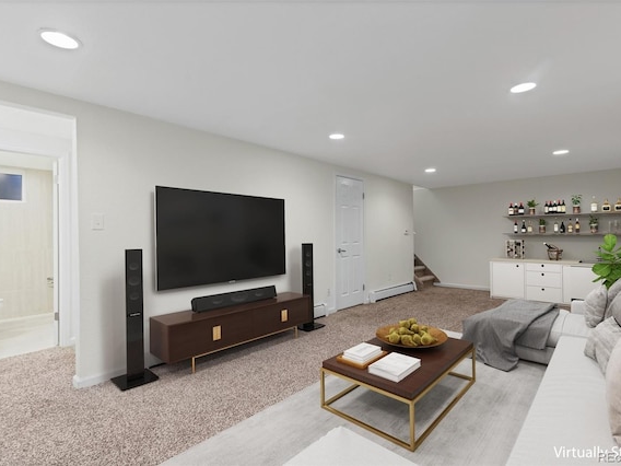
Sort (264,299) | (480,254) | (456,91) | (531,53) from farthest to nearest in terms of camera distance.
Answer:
(480,254) > (264,299) > (456,91) > (531,53)

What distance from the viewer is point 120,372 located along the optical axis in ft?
10.0

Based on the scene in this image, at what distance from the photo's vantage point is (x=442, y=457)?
1849 millimetres

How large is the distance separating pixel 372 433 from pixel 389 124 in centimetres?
274

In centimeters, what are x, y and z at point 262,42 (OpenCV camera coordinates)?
(-27, -111, 198)

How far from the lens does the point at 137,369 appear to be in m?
2.93

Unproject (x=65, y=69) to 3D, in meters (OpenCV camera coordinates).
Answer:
(-1.66, -1.11, 2.34)

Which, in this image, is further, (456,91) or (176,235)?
(176,235)

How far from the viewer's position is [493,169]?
568cm

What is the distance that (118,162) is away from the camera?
308cm

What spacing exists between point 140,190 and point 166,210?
0.29m

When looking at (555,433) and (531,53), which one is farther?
(531,53)

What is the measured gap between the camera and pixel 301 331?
4.25 metres

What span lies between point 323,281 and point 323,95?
2973 millimetres

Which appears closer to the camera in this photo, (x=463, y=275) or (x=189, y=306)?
(x=189, y=306)

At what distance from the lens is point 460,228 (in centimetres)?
764

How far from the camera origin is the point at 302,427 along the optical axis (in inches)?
85.3

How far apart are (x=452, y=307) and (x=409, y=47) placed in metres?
4.53

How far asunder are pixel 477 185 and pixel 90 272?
7288mm

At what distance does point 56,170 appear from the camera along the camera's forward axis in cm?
396

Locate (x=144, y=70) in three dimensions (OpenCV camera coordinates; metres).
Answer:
(-1.13, -1.11, 2.34)

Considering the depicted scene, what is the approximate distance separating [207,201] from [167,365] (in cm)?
165

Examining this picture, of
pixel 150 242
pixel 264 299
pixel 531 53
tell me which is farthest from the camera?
pixel 264 299
